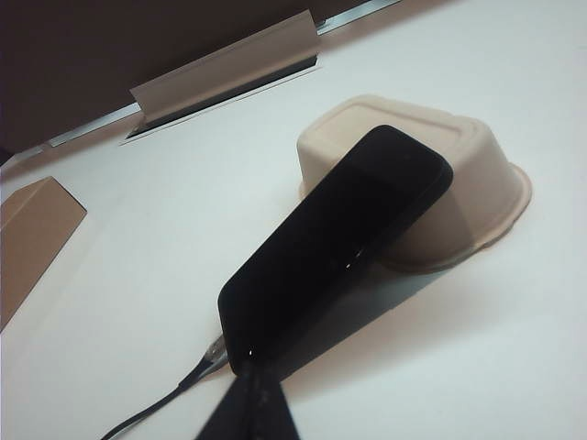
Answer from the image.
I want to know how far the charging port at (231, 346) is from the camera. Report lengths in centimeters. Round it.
25 cm.
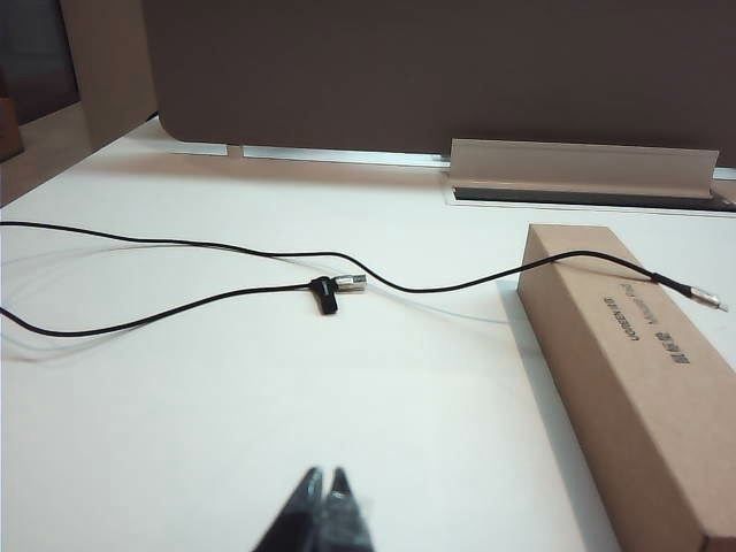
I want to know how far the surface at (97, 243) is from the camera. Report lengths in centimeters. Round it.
52 cm.
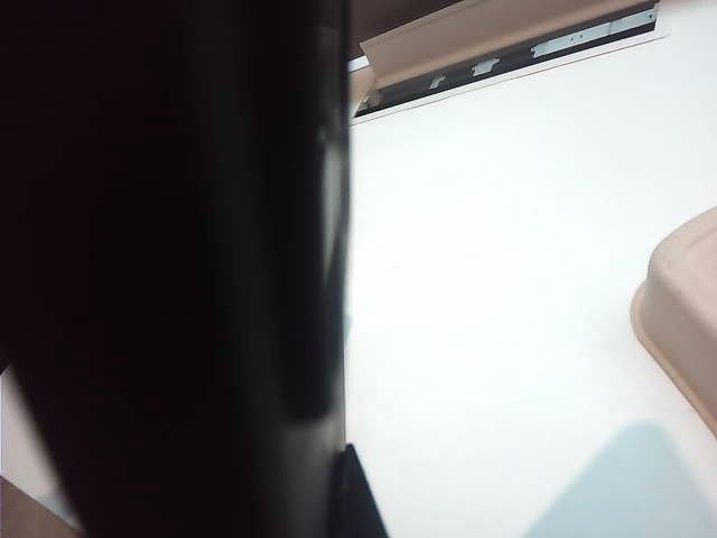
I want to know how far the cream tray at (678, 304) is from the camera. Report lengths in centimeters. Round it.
26 cm.
